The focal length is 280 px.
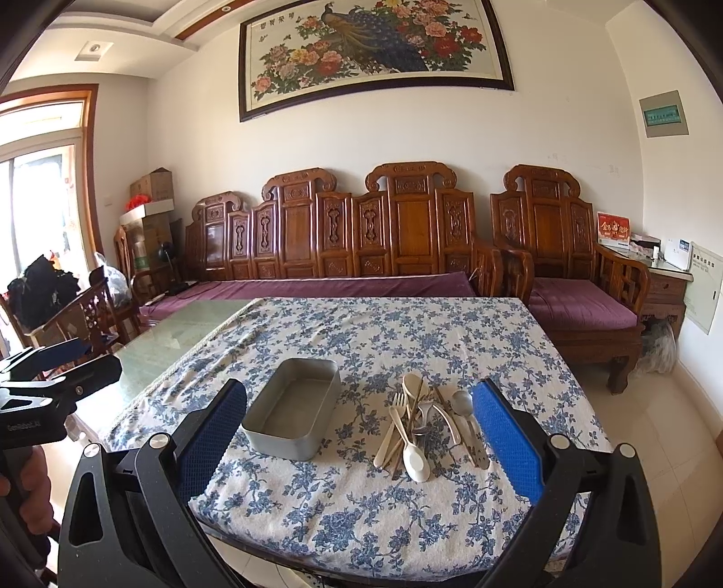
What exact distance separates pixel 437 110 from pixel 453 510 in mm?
1763

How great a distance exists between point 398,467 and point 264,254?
5.479 feet

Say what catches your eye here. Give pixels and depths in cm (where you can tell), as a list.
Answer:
- side table (664,281)
- green glass-topped table (181,335)
- empty grey metal tin (294,410): 48.3 cm
- blue-flowered tablecloth (407,335): 71.0 cm

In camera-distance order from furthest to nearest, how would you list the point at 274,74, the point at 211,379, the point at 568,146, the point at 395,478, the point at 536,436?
1. the point at 274,74
2. the point at 568,146
3. the point at 211,379
4. the point at 395,478
5. the point at 536,436

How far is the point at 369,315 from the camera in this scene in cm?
84.1

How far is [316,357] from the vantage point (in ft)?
2.136

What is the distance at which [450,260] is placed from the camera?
4.862 feet

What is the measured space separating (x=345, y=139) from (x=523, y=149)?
3.557 ft

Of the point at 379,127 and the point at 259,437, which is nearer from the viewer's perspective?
the point at 259,437

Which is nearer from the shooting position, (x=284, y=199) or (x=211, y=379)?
(x=211, y=379)

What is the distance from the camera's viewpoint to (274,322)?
0.853 m

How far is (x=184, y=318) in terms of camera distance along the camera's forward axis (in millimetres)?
964

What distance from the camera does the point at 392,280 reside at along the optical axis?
147.7 cm

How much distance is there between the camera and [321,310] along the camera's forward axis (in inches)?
35.56

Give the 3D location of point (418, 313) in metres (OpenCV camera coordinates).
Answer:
(0.176, 0.024, 0.825)

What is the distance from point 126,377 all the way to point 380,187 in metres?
1.528

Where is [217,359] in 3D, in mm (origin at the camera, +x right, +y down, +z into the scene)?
(-379, 144, 661)

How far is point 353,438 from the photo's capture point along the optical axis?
1.354 ft
